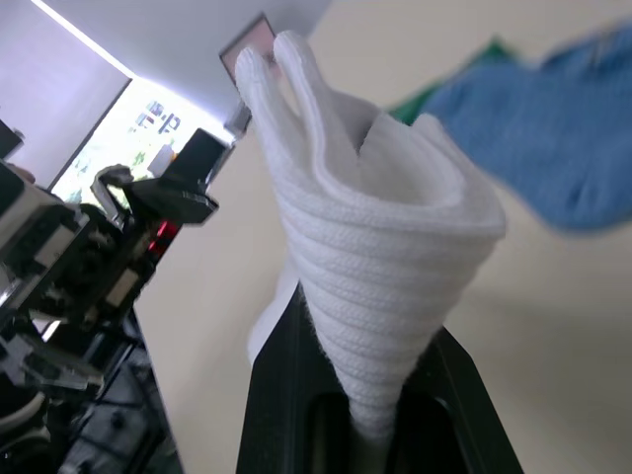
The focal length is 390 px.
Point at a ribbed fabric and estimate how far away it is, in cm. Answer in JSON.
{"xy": [376, 310], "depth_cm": 5.5}
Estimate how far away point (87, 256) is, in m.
0.208
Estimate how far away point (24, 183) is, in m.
0.185
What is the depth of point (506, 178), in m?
0.246
